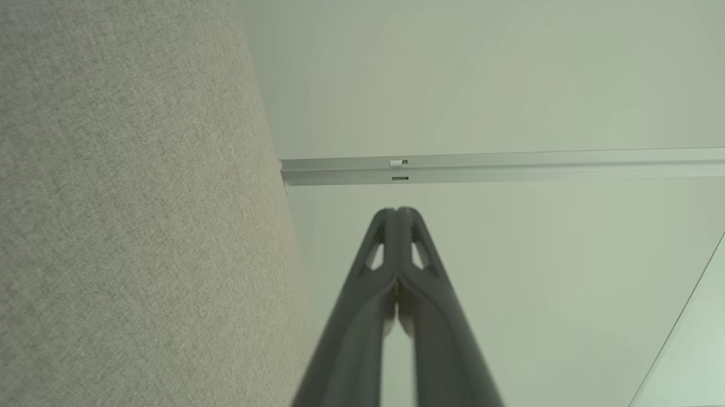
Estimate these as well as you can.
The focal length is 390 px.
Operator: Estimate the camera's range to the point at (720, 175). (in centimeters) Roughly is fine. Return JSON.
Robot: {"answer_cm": 64}
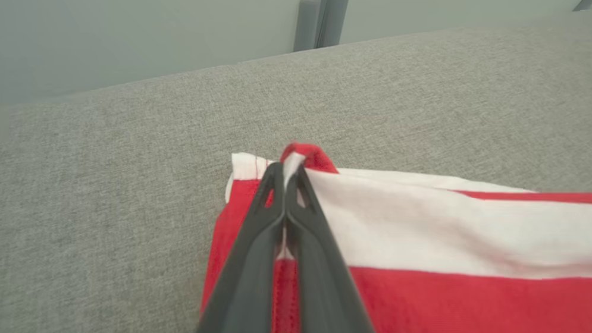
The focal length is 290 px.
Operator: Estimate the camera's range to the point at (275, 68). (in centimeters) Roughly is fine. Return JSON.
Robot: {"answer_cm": 18}
